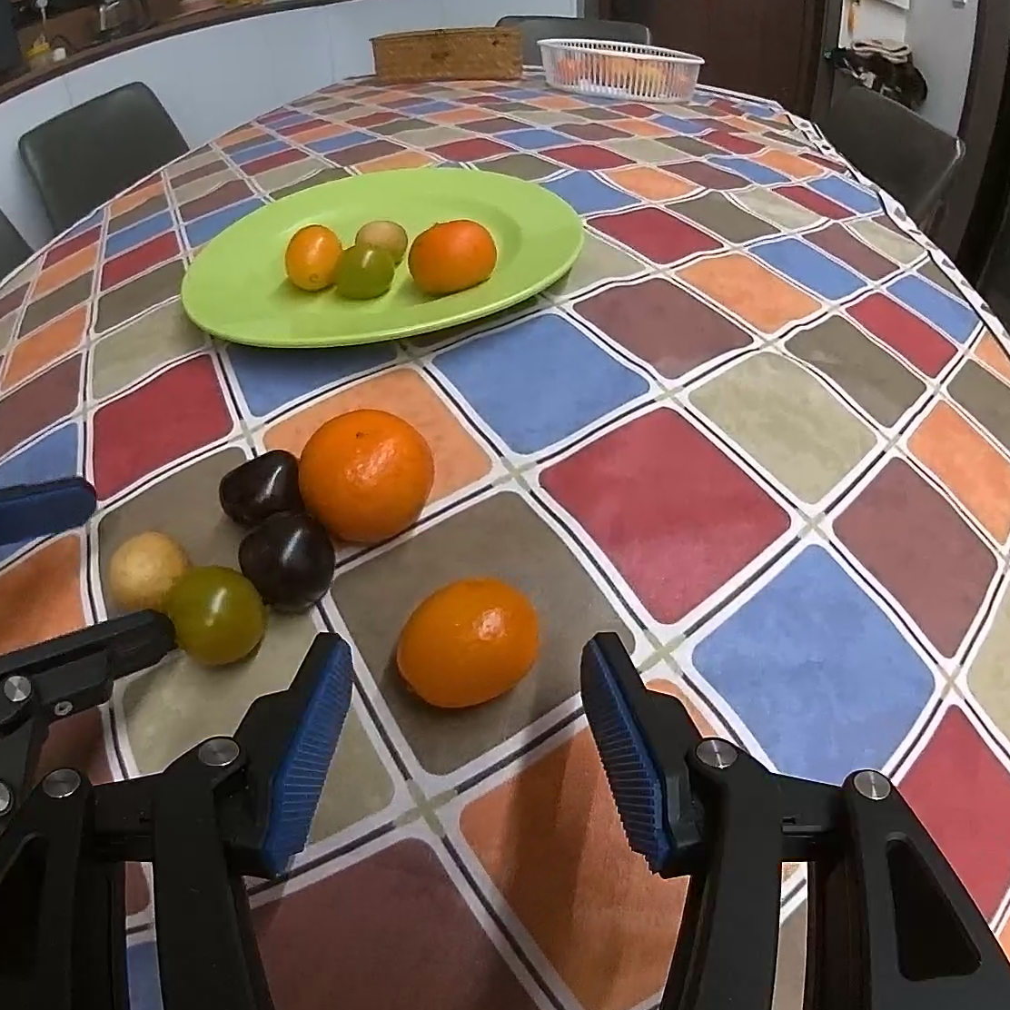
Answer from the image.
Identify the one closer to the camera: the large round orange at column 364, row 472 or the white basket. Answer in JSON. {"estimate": "large round orange"}
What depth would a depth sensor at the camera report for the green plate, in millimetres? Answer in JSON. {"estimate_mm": 266}
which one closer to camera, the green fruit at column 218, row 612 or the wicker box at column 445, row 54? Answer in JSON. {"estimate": "green fruit"}
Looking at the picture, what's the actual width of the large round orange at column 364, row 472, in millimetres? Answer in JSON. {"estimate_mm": 40}
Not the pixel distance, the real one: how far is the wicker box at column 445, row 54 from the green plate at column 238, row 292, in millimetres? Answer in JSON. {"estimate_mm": 794}
